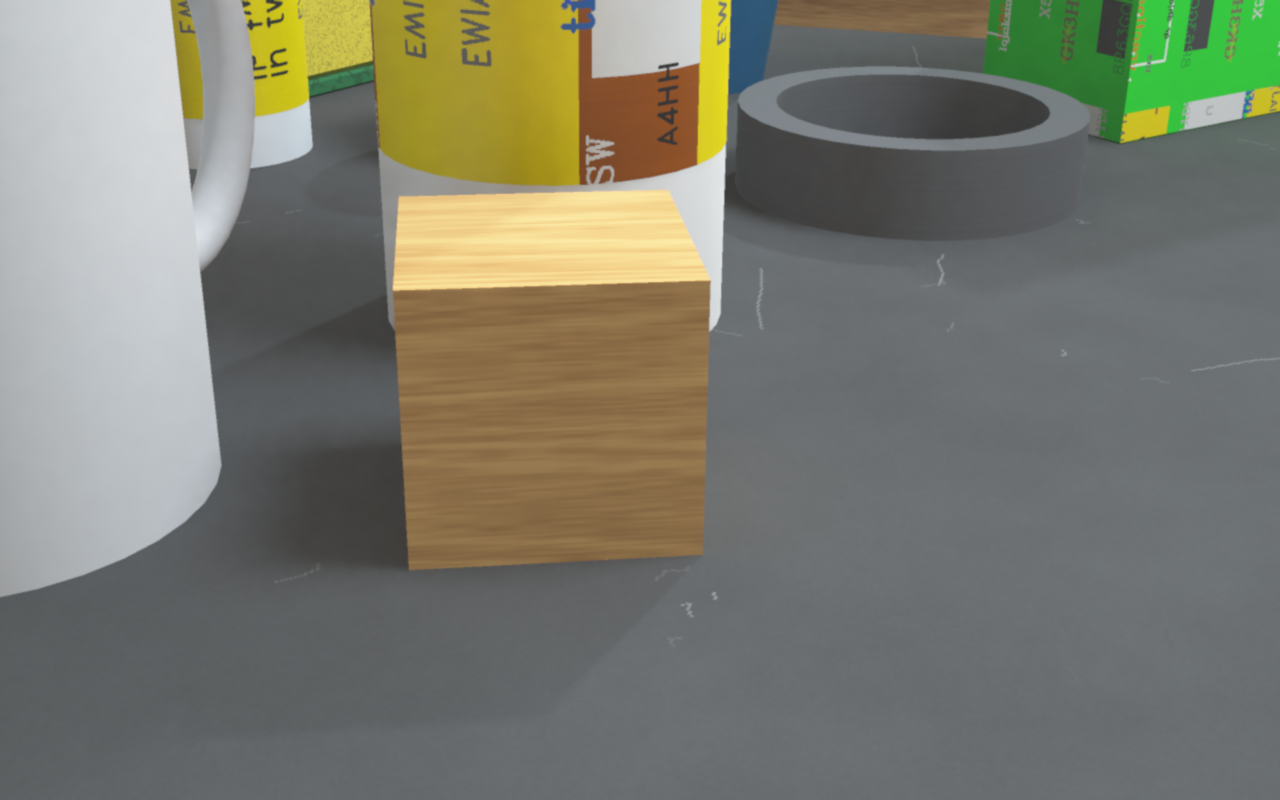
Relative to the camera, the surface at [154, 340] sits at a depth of 25 centimeters.
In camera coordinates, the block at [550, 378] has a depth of 24 centimeters.
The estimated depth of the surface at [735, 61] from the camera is 55 centimeters.
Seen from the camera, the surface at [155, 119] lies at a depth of 25 centimeters.
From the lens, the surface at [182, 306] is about 26 centimeters away.
